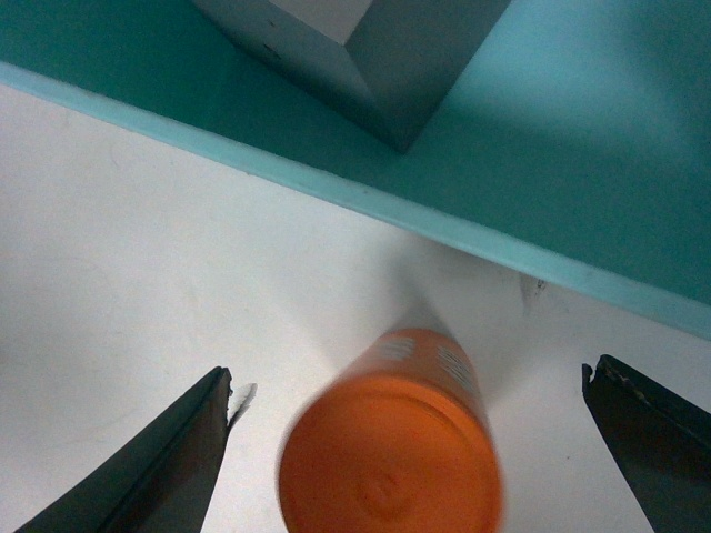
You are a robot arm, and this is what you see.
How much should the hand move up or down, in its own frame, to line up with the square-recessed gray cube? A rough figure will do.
Go 6 cm up.

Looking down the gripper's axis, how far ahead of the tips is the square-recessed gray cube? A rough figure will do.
4 cm.

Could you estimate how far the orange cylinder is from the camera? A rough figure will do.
Roughly 9 cm.

